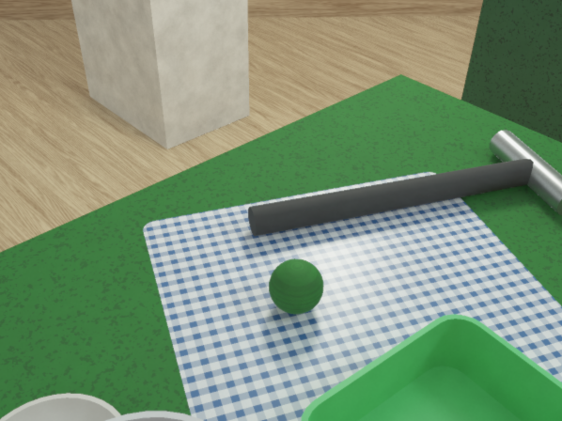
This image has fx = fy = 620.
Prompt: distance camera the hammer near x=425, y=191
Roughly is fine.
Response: approximately 541 millimeters

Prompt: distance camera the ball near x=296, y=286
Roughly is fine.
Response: approximately 423 millimeters

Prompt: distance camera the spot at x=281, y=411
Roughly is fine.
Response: approximately 382 millimeters

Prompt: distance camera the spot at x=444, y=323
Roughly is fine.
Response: approximately 380 millimeters

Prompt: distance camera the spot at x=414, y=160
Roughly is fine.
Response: approximately 619 millimeters

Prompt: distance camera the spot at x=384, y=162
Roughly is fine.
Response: approximately 615 millimeters

